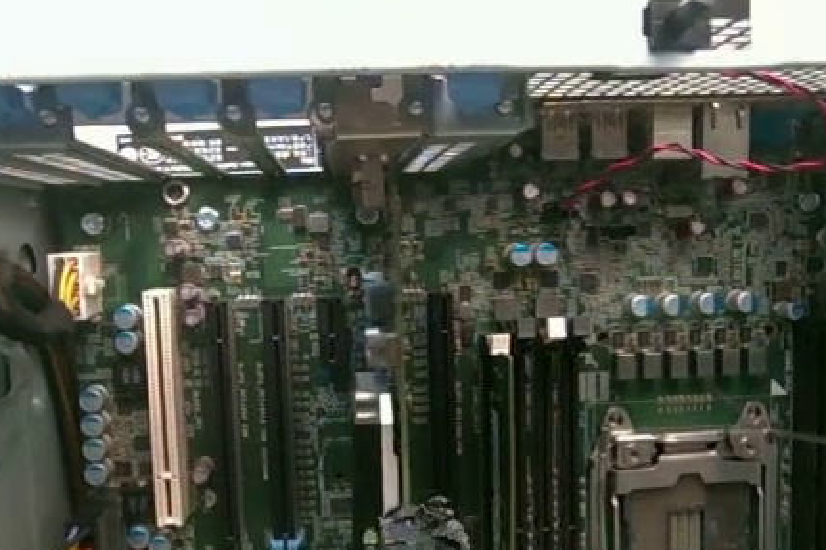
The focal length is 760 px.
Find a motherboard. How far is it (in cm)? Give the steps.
Pixel: (535, 349)
Endpoints: (79, 367), (798, 380)
Span in the image = sqrt((798 - 79)^2 + (380 - 367)^2) = 719 px
Real span: about 27.4 cm
Distance from the camera = focal length * real span / span in the image = 760 * 27.4 / 719 = 29.0 cm
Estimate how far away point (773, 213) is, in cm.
28.7
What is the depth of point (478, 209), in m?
0.281
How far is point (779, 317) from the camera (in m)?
0.291
